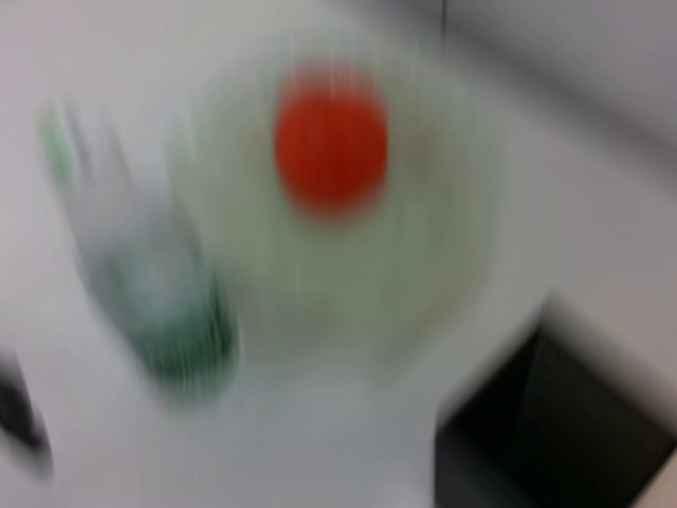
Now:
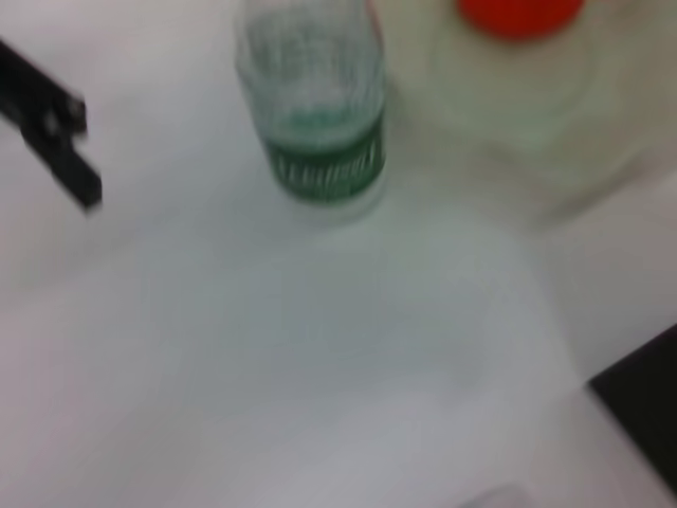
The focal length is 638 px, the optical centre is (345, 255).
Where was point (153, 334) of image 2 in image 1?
out of view
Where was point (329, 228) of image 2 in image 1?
[200, 395]
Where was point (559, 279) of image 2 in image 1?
[396, 398]
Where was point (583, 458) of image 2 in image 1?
out of view
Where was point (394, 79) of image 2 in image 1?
[243, 263]
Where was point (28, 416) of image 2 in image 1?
out of view
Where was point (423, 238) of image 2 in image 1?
[281, 387]
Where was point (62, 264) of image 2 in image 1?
out of view
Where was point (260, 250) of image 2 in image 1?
[140, 428]
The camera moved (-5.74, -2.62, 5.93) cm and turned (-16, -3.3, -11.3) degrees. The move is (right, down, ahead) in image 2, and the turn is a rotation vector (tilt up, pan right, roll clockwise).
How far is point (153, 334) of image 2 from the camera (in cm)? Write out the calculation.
Same point in image 1: out of view, so can't triangulate
Estimated depth ~ 30.4 cm
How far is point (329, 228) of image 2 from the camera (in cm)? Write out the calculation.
Same point in image 1: (200, 395)
Lens distortion: small
With the camera's turn undone = (200, 395) rotated by (16, 3.3, 11.3) degrees = (234, 189)
Shift in x = 234 - 329 = -95 px
Pixels from centre = 234 - 345 = -111 px
Depth = (focal length * move right - pixels from centre * move ahead) / shift = (638 * (-5.74) - (-111) * 5.93) / (-95) = (-3662.12 - (-658.23)) / (-95) = -3003.89 / (-95) = 31.6 cm
